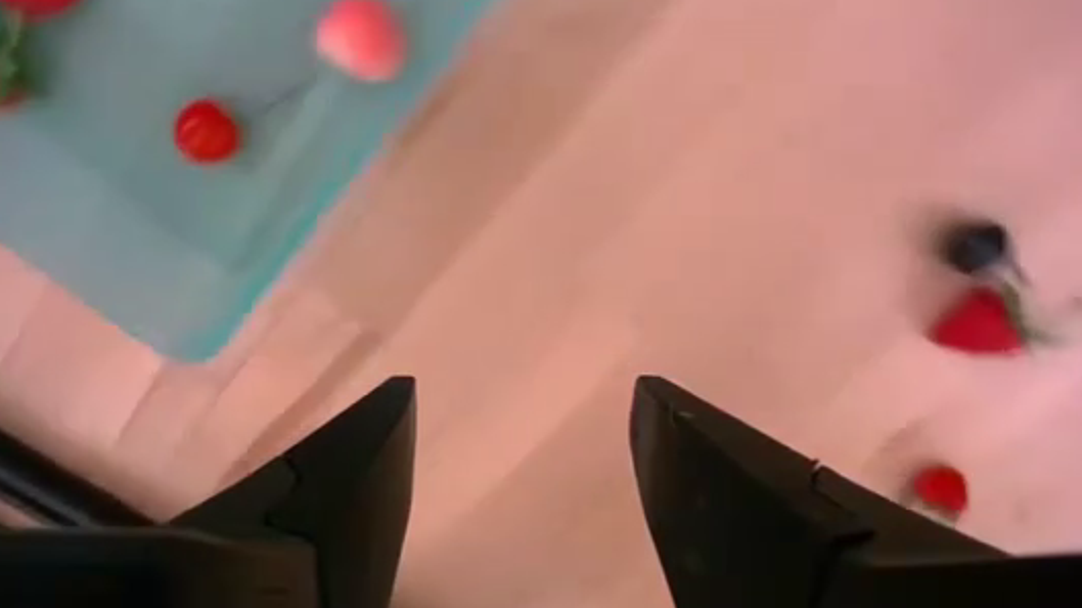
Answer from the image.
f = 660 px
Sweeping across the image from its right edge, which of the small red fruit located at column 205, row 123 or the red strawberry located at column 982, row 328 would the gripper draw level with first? the red strawberry
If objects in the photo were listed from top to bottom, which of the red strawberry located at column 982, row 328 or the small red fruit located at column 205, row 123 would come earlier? the small red fruit
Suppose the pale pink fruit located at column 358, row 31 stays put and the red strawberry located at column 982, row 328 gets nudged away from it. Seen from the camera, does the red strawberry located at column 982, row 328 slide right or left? right
